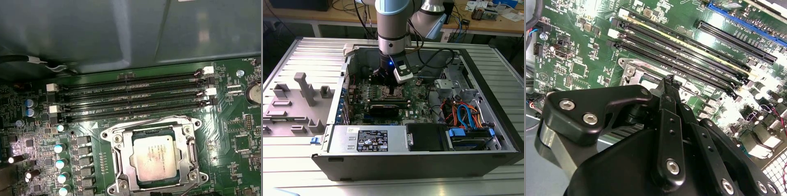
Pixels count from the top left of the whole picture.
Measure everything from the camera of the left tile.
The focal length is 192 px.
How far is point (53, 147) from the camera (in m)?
0.19
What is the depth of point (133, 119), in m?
0.19
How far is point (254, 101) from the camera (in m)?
0.19
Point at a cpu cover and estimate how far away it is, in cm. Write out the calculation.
Location: (122, 162)
Edge pixels: (114, 164), (197, 153)
Size in pixels = √((197 − 114)² + (164 − 153)²) = 84 px
Physical size ≈ 8.3 cm
Depth = focal length × physical size ÷ size in pixels = 192 × 8.3 ÷ 84 = 19.0 cm
